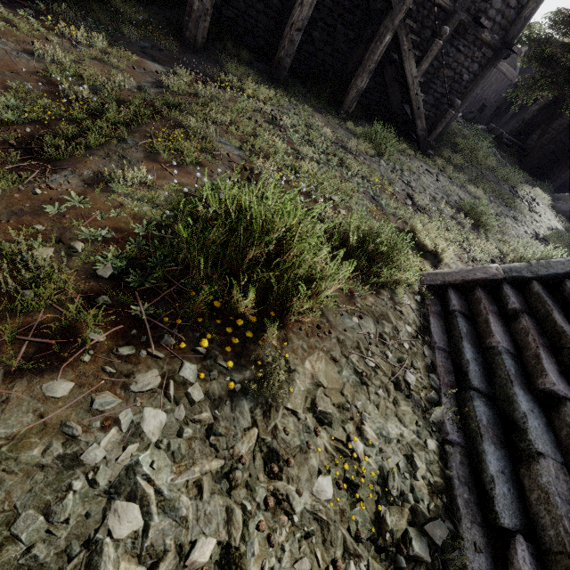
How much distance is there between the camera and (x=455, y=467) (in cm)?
244

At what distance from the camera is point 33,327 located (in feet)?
5.87

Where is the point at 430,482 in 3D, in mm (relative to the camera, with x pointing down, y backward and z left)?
(1578, -2279, -1165)

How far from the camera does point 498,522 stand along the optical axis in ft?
6.95

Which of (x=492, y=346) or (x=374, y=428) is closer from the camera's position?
(x=374, y=428)

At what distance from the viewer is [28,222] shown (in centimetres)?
227

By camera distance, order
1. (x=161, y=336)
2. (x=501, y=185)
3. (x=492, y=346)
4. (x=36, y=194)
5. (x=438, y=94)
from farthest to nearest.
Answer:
(x=501, y=185) → (x=438, y=94) → (x=492, y=346) → (x=36, y=194) → (x=161, y=336)

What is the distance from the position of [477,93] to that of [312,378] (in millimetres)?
45675

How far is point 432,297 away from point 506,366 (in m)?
1.19

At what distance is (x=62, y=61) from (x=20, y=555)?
256 inches

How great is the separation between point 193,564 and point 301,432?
945mm

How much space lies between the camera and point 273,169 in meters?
4.50

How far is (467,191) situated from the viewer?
33.3ft

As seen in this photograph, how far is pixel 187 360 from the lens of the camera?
209 centimetres

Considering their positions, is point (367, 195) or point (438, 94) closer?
point (367, 195)

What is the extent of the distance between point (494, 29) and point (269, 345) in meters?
14.0

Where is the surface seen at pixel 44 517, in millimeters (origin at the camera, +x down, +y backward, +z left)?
(1088, -1336, 1125)

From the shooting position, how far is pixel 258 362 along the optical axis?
221cm

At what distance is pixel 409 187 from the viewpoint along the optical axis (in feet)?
24.2

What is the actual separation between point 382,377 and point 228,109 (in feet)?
18.1

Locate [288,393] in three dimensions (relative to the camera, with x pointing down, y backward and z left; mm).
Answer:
(859, -2262, -25)

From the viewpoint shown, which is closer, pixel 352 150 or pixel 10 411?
pixel 10 411

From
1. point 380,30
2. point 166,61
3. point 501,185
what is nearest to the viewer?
point 166,61
